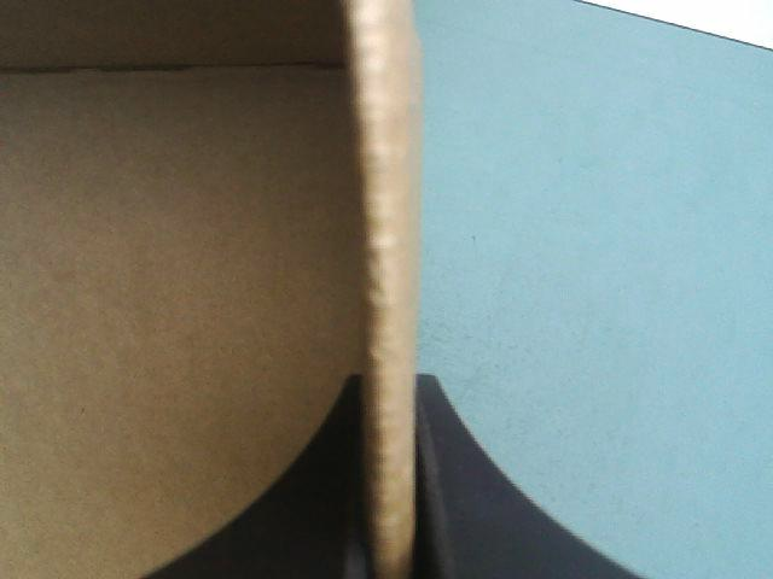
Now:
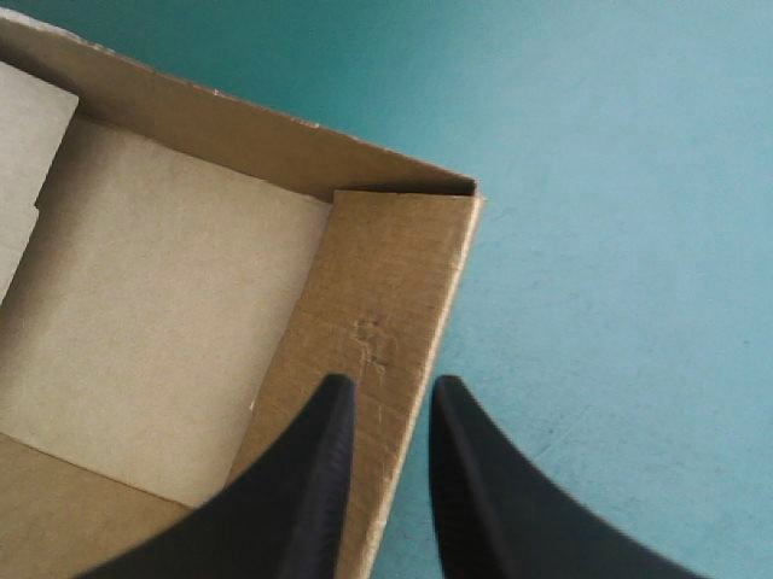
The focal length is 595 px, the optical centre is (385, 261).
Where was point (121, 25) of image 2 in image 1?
out of view
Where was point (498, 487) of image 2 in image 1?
on the gripper
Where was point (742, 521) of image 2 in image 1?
[500, 375]
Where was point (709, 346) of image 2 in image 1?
[454, 250]
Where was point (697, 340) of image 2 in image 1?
[444, 248]
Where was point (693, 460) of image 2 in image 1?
[455, 337]
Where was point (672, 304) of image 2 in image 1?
[421, 225]
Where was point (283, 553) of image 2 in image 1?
on the gripper
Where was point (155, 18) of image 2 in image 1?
out of view
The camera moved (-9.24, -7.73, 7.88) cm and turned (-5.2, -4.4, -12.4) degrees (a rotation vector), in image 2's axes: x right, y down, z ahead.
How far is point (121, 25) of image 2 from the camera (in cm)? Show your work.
Same point in image 1: out of view, so can't triangulate
Estimated depth ~ 36.8 cm
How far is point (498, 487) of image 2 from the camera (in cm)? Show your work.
Same point in image 1: it moves with the camera, so can't triangulate
Estimated depth ~ 7.9 cm
